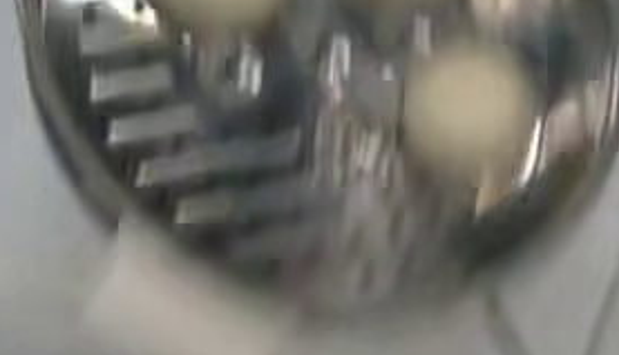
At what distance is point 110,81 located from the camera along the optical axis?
1.227 ft

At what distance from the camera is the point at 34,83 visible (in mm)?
300

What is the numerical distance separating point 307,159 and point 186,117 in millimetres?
66

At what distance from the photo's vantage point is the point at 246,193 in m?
0.383

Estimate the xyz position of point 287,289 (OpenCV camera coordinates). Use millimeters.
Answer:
(-11, 59, 382)

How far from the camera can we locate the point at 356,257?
39.4cm

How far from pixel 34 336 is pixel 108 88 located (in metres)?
0.192

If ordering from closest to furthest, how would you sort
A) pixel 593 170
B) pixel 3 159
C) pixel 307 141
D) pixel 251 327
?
pixel 251 327 < pixel 593 170 < pixel 307 141 < pixel 3 159

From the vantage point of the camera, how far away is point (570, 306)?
576 millimetres

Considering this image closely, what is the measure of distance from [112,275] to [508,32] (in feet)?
0.844

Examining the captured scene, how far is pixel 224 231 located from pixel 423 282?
0.362 ft

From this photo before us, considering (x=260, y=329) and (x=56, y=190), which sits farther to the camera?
(x=56, y=190)

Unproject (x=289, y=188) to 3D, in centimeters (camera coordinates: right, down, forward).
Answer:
(-1.0, 0.7, 39.0)

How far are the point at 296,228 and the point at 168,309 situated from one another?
0.098 metres

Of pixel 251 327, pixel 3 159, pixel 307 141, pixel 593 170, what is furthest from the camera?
pixel 3 159

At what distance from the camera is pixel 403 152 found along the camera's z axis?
1.335 ft

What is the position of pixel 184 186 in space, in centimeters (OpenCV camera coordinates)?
(-6.3, 0.5, 37.5)

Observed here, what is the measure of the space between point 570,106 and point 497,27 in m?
0.066

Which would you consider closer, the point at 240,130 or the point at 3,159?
the point at 240,130

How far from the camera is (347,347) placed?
1.718 ft

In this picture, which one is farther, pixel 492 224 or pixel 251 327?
pixel 492 224

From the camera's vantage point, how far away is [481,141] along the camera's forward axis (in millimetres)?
390

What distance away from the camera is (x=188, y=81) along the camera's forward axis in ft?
1.263
